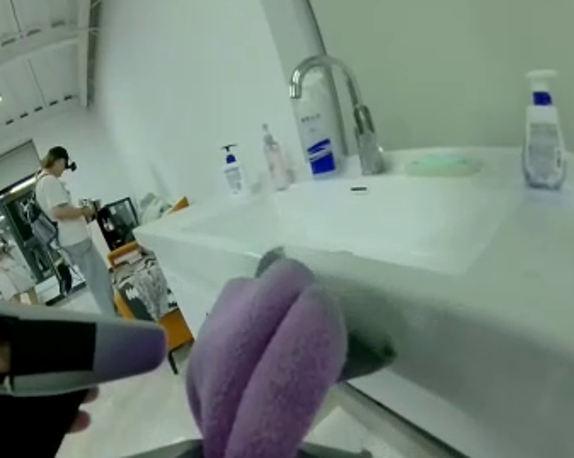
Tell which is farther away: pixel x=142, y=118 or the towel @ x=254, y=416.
pixel x=142, y=118
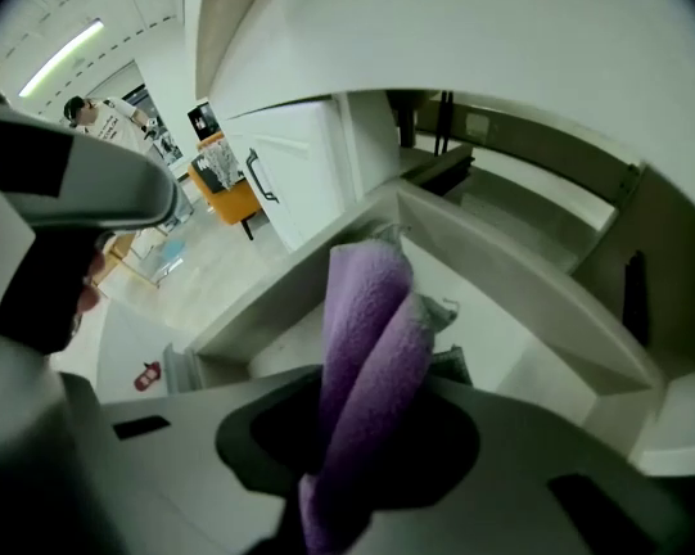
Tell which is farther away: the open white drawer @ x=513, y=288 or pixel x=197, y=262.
pixel x=197, y=262
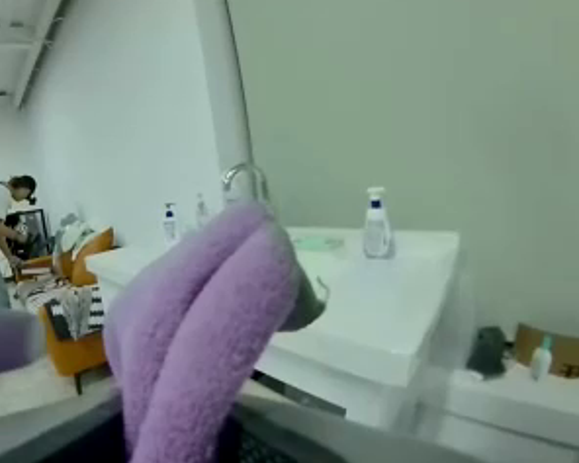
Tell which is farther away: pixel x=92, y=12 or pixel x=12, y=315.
pixel x=92, y=12
